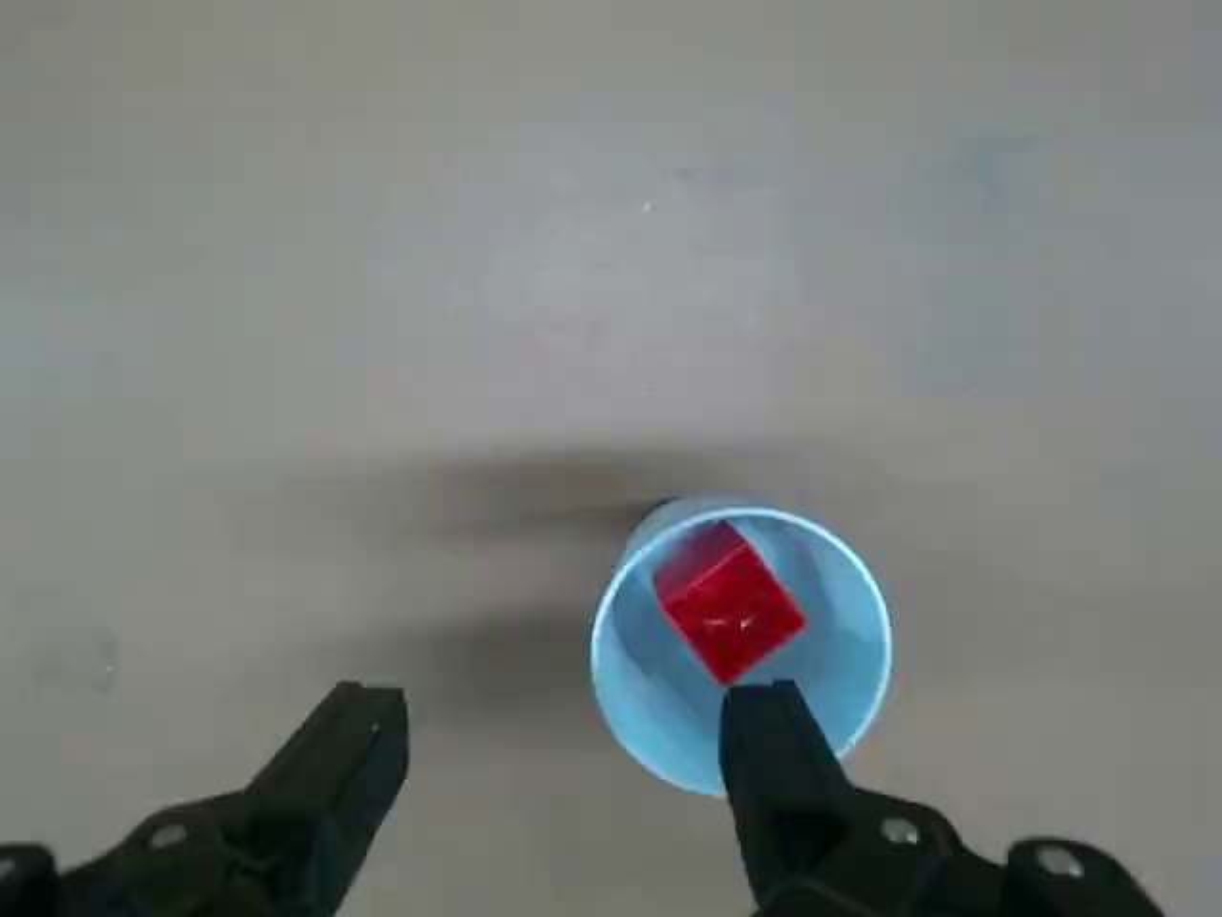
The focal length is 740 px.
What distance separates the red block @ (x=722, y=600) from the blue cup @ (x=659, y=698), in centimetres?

3.8 centimetres

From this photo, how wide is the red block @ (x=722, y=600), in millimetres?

30 millimetres

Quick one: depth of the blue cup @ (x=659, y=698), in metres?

0.222 metres

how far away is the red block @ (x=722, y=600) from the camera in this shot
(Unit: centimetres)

21.1 centimetres

